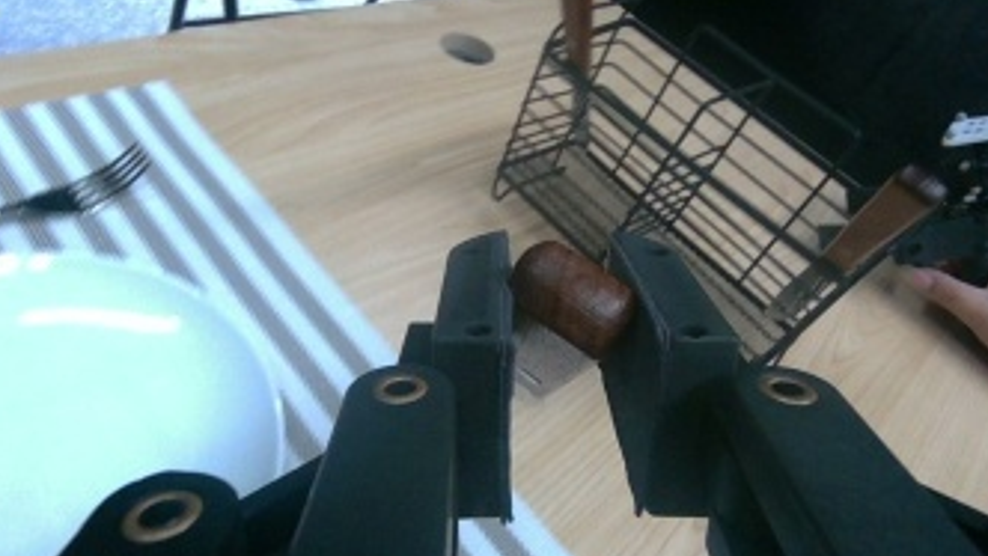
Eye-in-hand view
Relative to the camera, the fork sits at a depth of 344 mm.
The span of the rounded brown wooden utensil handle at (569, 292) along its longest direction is 18 mm.
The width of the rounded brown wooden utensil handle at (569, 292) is 11 mm.
